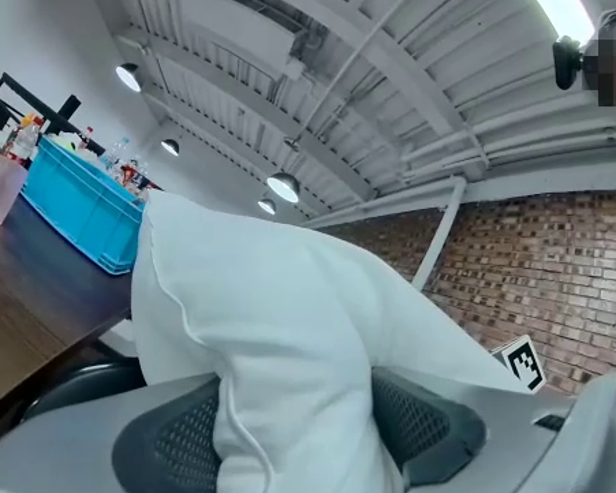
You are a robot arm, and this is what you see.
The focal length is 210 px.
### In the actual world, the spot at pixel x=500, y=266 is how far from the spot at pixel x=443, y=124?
roughly 1.27 metres

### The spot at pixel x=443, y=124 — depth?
roughly 1.48 metres

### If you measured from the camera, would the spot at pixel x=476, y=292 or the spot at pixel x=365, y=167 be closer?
the spot at pixel x=476, y=292

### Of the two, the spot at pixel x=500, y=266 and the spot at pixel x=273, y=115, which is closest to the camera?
the spot at pixel x=500, y=266

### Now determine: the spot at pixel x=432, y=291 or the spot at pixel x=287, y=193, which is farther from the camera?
the spot at pixel x=287, y=193

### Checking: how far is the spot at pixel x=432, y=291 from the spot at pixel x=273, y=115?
roughly 3.14 metres

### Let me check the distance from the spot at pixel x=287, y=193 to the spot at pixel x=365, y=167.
roughly 1.36 metres

